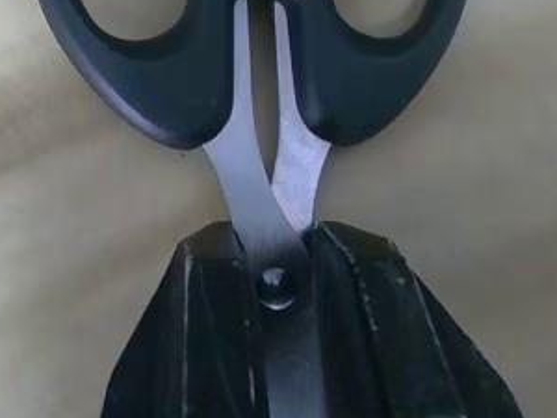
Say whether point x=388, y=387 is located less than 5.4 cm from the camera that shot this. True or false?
false
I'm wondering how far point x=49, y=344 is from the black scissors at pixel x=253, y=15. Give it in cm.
5.6 cm
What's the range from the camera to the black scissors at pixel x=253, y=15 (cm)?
10.5 cm
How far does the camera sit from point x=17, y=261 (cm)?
10.7 cm
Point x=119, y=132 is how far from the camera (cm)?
11.1 cm
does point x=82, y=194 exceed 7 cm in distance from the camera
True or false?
true
